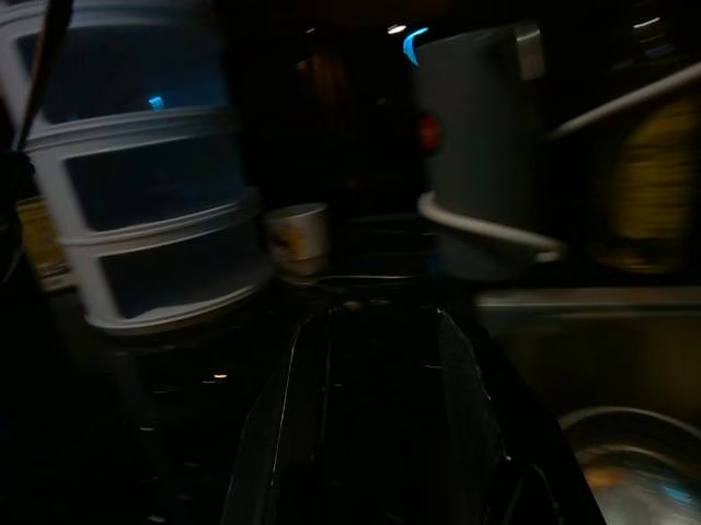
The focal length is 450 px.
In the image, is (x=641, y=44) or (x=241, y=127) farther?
(x=241, y=127)

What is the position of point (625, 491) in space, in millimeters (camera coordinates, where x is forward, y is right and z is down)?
(350, 222, 192)

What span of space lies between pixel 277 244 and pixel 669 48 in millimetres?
430

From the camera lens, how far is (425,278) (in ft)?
1.618

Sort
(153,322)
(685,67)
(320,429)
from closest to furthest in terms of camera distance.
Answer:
(320,429) → (685,67) → (153,322)

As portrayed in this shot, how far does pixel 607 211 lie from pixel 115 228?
1.638 feet

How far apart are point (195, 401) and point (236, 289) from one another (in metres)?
0.188

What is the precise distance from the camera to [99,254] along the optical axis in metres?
0.448

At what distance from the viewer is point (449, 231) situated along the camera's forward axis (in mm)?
454

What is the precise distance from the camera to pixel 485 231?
0.414m

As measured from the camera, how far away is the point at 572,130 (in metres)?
0.431

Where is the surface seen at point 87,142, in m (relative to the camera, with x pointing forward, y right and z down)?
(0.418, -0.245, -0.102)

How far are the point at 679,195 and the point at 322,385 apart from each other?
44.7 cm

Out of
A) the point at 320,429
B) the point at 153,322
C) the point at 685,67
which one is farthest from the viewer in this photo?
the point at 153,322

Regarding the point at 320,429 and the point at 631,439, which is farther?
the point at 631,439

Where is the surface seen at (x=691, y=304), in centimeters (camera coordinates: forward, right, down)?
(39.6, 31.0, 4.8)

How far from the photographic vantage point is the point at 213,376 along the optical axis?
0.367 m

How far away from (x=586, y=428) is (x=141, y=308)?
456 mm

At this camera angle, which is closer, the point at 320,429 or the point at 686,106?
the point at 320,429

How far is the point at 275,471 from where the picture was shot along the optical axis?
0.061m

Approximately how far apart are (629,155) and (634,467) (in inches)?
10.85

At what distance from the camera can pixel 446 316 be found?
0.105 metres

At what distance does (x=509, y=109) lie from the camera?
392mm
